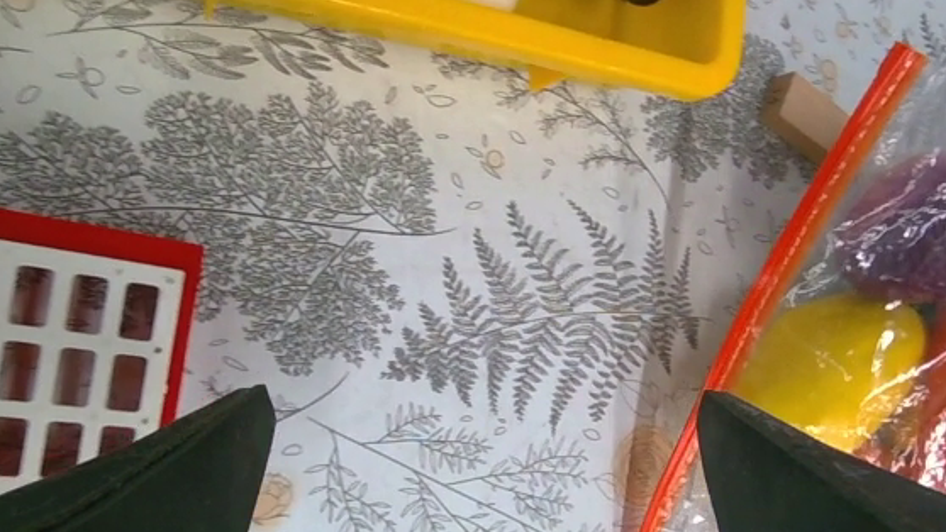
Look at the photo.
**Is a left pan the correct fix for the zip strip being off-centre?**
no

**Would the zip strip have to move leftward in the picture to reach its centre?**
yes

